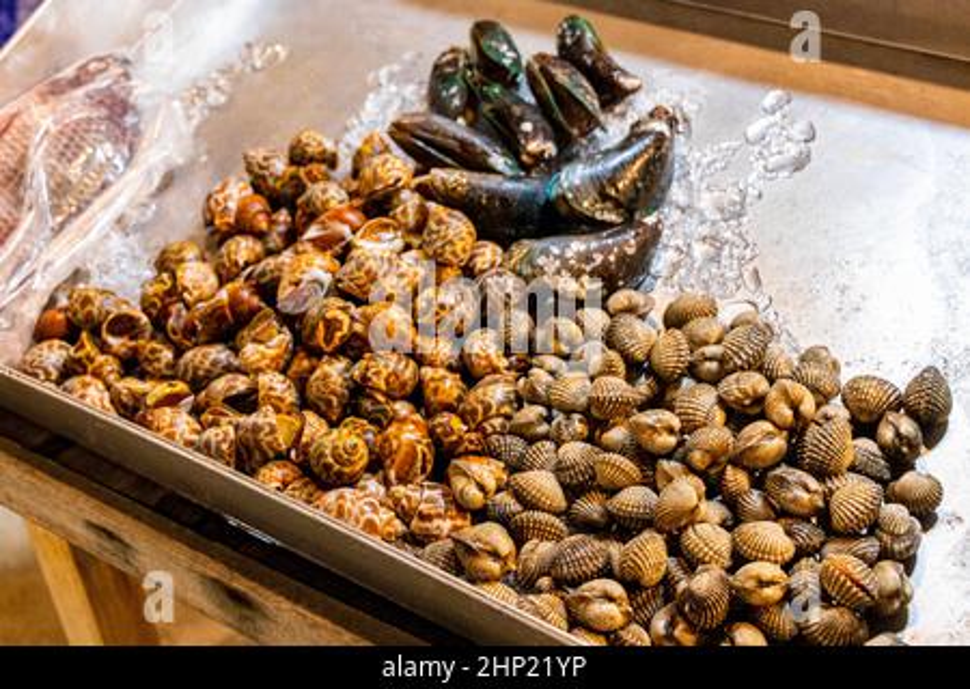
The object referred to as the striped shell at pixel column 833, row 627 is roughly 3 cm long.
The pile of mussel at pixel column 544, row 153 is approximately 16 cm in width.
The actual distance between the pile of mussel at pixel column 544, row 153 and the shellfish pile at pixel column 514, row 408 is close to 19 cm.
The nearer to the camera, of the striped shell at pixel column 833, row 627 and the shellfish pile at pixel column 514, row 408, is the striped shell.
